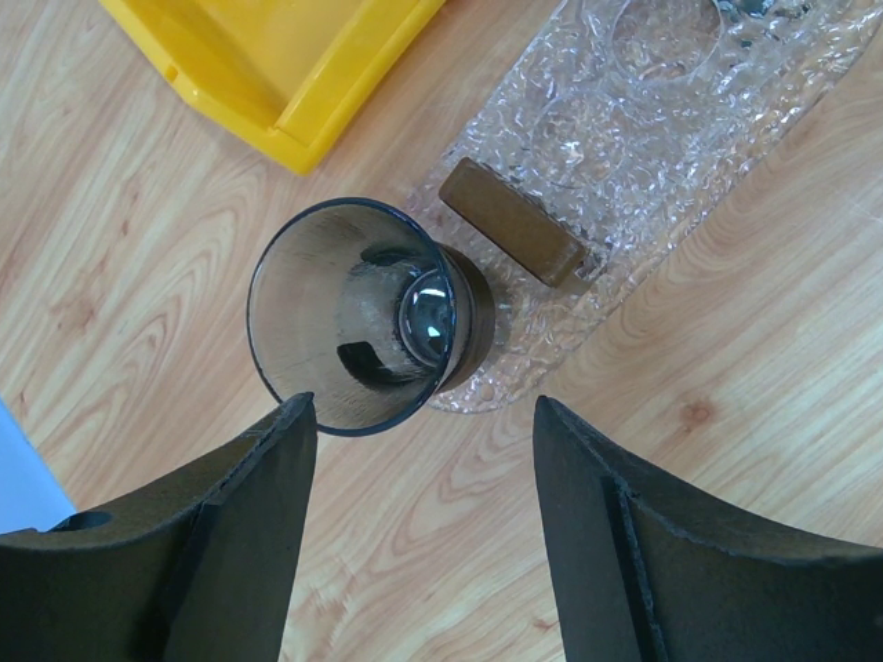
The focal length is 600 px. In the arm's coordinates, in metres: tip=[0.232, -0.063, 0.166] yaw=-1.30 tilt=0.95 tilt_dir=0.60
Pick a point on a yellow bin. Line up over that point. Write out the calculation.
Yellow bin: pixel (276, 57)
Going straight down, the gripper lands at: (553, 371)
Gap right in the image: about -0.161 m
Gap up in the image: about 0.176 m
Image right, in the arm's axes = (cos(yaw), sin(yaw)) = (cos(-1.30), sin(-1.30)) = (0.267, -0.964)
Image up, in the arm's axes = (-sin(yaw), cos(yaw)) = (0.964, 0.267)
Move = gap right * image right + gap up * image up = -0.161 * (0.267, -0.964) + 0.176 * (0.964, 0.267) = (0.127, 0.202) m
Target = tip + move = (0.232, -0.063) + (0.127, 0.202) = (0.359, 0.139) m
Distance to move = sqrt(0.127^2 + 0.202^2) = 0.239 m
Lined up before the move (within 0.02 m)? 0.239 >= 0.02, so no
